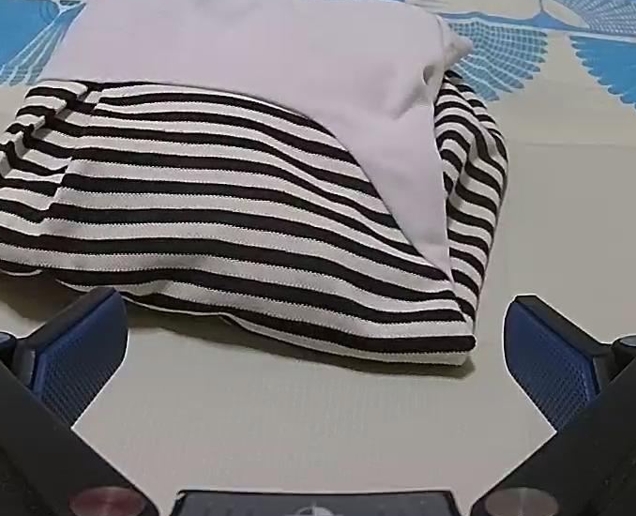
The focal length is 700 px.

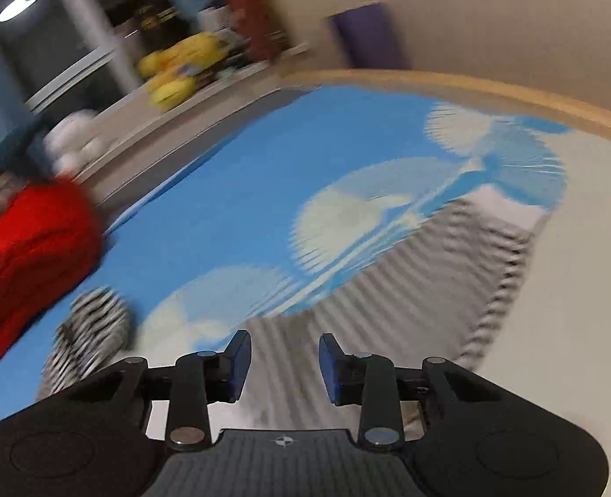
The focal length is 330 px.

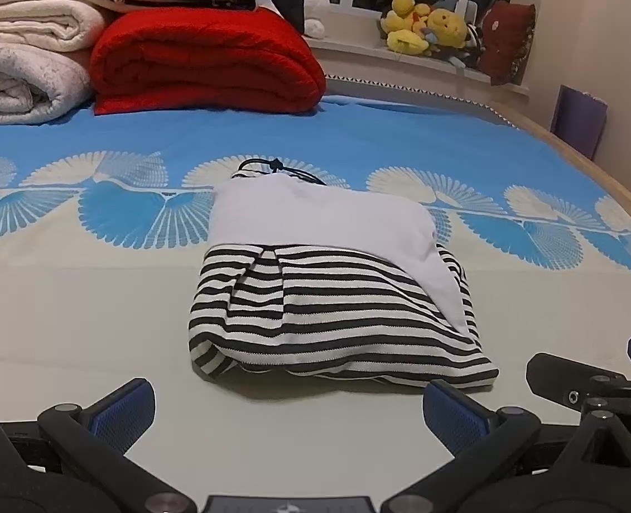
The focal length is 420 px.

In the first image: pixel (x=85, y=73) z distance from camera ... 41 centimeters
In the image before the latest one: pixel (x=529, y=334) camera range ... 26 centimeters
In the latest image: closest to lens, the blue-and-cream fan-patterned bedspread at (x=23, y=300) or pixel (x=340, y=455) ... pixel (x=340, y=455)
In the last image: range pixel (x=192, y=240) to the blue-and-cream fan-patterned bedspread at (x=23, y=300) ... 23 centimeters
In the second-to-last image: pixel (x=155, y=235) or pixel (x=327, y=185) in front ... pixel (x=327, y=185)
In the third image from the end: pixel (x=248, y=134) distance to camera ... 37 centimeters
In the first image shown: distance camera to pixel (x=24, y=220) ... 35 centimeters
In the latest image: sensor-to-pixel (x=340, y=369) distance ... 35 centimeters
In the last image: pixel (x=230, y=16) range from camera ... 90 centimeters
